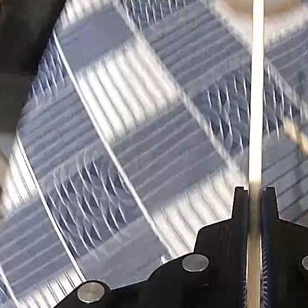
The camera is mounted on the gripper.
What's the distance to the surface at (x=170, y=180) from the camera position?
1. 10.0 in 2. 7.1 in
1
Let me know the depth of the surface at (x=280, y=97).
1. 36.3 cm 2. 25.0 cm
2
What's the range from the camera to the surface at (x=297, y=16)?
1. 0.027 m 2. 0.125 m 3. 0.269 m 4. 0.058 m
3
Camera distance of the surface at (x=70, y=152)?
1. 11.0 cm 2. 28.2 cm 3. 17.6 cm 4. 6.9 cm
2
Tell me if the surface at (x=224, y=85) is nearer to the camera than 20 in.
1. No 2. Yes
2
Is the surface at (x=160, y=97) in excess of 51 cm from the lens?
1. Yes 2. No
2
